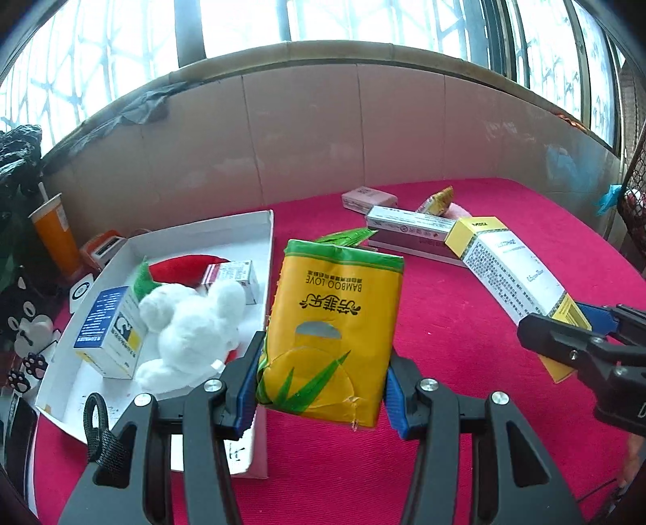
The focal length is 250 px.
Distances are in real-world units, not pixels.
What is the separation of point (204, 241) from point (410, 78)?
456mm

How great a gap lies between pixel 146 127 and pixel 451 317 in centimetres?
51.0

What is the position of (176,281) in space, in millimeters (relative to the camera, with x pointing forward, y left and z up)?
(226, 148, -10)

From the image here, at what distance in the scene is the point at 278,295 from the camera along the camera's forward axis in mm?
96

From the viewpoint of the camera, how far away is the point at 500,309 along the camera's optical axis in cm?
19.3

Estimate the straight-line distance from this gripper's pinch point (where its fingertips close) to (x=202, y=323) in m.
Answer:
0.089

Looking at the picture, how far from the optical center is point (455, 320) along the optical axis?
0.194 m

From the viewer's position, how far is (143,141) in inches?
11.94

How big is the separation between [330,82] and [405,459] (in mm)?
480

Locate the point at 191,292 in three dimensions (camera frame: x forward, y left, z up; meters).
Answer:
(0.195, 0.111, -0.018)

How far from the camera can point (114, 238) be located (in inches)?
12.51

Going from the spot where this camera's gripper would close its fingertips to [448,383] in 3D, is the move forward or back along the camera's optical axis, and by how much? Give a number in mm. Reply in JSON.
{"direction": "forward", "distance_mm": 20}

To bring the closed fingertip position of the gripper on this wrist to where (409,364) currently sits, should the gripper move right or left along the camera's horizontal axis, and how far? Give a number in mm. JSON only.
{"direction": "right", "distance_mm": 35}

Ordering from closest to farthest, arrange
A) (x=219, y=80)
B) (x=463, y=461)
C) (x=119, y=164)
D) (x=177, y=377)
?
1. (x=463, y=461)
2. (x=177, y=377)
3. (x=219, y=80)
4. (x=119, y=164)

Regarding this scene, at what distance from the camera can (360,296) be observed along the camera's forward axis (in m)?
0.093

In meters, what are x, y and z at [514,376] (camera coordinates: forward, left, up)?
(0.139, -0.155, -0.083)

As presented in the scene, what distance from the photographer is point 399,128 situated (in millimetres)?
391

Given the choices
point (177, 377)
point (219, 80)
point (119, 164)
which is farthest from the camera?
point (119, 164)

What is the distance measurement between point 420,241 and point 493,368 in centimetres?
15.4

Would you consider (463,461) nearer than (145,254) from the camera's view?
Yes

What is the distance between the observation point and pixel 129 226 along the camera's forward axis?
0.382 metres

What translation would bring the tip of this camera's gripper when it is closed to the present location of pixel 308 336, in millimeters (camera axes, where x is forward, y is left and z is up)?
(-42, 4, 11)

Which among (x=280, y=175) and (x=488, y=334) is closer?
(x=488, y=334)

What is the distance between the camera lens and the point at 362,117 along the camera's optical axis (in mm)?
371

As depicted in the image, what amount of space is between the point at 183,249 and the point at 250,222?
0.371ft

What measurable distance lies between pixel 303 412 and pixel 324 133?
1.359 feet

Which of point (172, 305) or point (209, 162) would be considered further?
point (209, 162)
